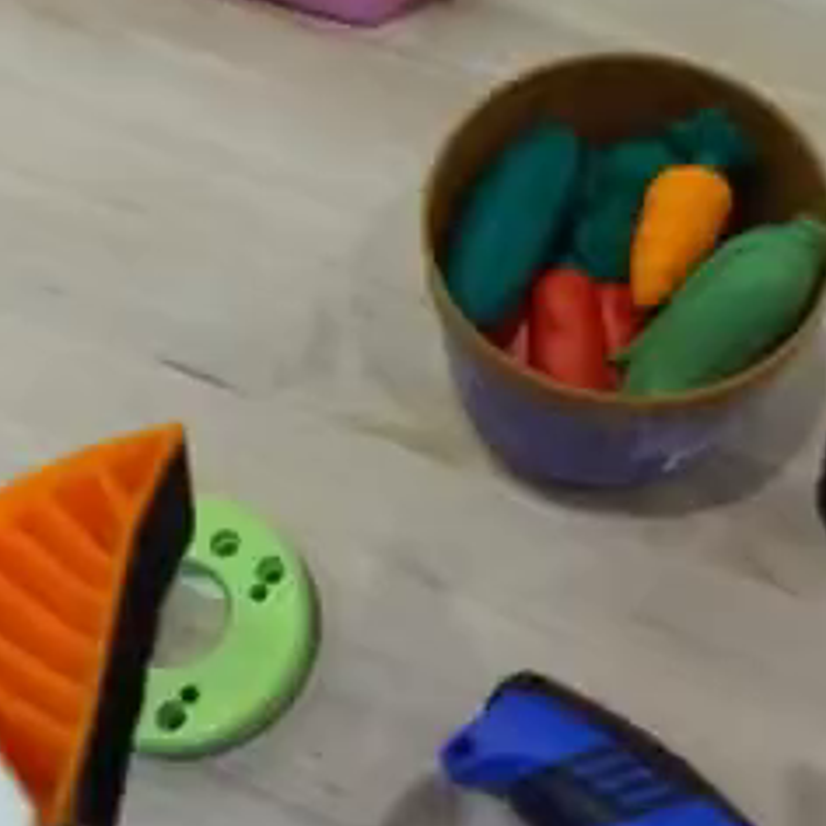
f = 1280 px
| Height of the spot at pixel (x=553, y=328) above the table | 6.4 centimetres |
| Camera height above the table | 44.2 centimetres |
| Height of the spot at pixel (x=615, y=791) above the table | 3.6 centimetres |
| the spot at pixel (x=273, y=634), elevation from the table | 2.1 centimetres |
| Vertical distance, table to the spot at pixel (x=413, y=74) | 0.0 centimetres |
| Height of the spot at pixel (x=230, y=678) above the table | 2.1 centimetres |
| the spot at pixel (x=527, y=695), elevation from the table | 3.2 centimetres |
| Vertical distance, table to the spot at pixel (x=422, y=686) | 0.0 centimetres |
